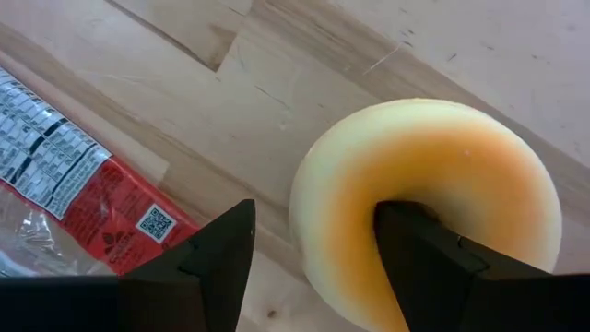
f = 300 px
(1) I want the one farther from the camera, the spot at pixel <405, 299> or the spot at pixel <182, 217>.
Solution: The spot at pixel <182, 217>.
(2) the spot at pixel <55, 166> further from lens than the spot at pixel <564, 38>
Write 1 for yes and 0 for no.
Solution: 1
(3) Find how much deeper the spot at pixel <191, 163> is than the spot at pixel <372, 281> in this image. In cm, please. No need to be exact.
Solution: Around 3 centimetres.
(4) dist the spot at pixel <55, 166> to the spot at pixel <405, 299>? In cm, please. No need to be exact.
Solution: Around 14 centimetres.
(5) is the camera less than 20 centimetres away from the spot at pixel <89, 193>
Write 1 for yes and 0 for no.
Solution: 1
